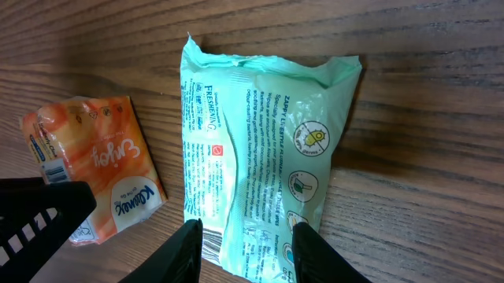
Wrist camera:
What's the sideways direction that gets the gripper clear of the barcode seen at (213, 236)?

right

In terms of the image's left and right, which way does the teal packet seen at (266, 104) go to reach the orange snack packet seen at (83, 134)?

left

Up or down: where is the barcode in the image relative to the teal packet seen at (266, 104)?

down

